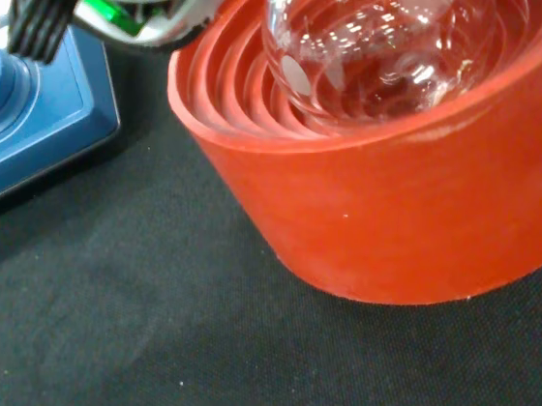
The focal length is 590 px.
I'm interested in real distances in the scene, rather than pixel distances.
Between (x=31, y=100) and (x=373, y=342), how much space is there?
146 millimetres

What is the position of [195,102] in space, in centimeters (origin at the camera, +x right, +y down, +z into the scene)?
(-1.7, -2.2, 13.1)

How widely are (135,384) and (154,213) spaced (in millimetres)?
58

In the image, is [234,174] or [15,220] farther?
[15,220]

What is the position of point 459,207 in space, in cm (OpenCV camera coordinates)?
(3.3, 0.1, 10.5)

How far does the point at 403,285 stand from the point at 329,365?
0.024 m

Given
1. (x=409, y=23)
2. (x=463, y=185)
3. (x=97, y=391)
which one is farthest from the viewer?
(x=97, y=391)

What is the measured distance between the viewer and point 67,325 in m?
0.168

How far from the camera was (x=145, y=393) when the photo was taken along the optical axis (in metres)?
0.142

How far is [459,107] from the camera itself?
0.090 m

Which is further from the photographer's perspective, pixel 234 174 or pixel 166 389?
pixel 166 389

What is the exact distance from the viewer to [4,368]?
0.167 metres

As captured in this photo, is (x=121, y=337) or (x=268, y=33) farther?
(x=121, y=337)

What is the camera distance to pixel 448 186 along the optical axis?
0.101m

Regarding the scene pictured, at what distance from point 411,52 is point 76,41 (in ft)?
0.442

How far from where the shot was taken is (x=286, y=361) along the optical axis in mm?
132

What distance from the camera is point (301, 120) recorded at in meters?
0.135

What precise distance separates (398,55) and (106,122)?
0.116 metres

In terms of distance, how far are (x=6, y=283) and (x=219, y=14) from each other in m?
0.113

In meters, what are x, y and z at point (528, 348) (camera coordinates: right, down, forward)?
(0.049, 0.028, 0.113)

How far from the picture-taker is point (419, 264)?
116 mm

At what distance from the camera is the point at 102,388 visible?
149mm

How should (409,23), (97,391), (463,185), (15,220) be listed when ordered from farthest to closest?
(15,220)
(97,391)
(409,23)
(463,185)
